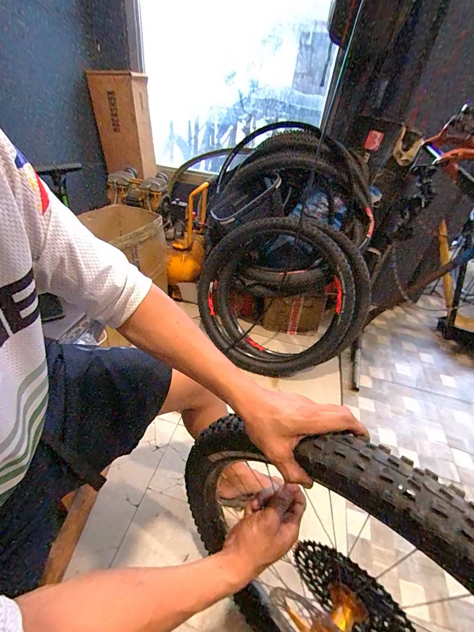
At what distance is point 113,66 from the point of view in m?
1.331

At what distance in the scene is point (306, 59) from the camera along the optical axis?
1398mm

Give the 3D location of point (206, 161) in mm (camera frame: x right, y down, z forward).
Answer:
(-181, -921, 1740)

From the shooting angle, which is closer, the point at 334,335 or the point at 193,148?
the point at 334,335

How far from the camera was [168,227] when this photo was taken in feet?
4.903

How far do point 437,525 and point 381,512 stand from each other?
0.170ft

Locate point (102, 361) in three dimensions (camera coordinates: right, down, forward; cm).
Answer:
(-26.2, 8.8, 56.6)

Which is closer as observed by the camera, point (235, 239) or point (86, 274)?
point (86, 274)

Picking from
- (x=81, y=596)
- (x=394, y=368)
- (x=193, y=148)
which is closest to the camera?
(x=81, y=596)

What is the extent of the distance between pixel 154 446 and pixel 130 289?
2.659 feet

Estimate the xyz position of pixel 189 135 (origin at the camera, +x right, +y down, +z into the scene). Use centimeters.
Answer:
(-33.5, -127.6, 206.6)

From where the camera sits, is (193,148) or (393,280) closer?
(393,280)

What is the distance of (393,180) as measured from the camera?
1283 mm

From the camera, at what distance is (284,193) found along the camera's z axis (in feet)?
4.520

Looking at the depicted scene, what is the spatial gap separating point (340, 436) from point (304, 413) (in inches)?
1.92

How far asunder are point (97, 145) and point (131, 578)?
1672 mm

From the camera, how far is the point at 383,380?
53.35 inches

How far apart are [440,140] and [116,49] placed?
54.22 inches

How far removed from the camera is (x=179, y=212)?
1.460m

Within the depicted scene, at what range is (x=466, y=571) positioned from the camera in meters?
0.258

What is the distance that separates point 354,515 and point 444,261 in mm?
1261

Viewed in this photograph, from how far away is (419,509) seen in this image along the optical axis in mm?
273

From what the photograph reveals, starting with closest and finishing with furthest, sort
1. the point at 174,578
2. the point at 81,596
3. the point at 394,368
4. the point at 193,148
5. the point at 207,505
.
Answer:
the point at 81,596 < the point at 174,578 < the point at 207,505 < the point at 394,368 < the point at 193,148
